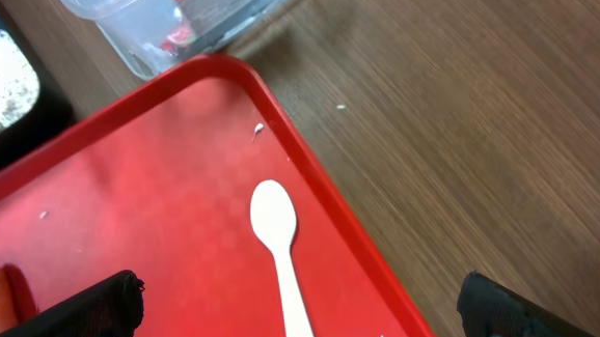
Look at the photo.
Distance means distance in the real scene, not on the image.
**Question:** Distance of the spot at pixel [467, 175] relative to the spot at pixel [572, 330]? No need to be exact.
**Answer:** That's roughly 0.22 metres.

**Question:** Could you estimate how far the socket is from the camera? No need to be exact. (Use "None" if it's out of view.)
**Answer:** None

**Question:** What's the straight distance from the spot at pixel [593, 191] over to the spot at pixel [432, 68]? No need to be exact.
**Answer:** About 0.16 metres apart.

